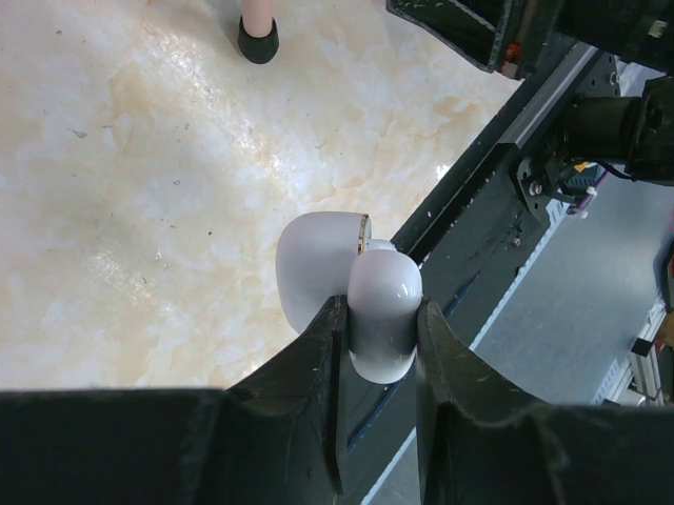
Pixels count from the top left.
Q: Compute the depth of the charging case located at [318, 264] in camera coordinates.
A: ~0.144 meters
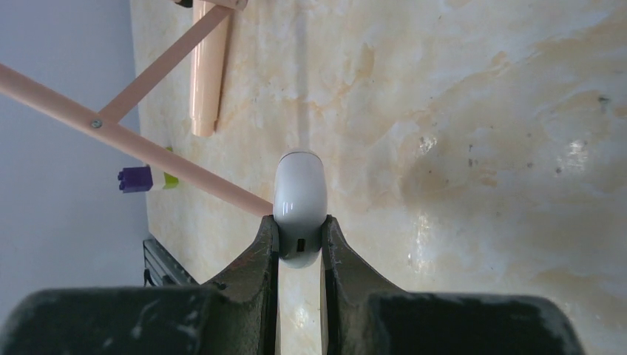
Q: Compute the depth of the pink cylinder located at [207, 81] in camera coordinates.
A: ~0.340 meters
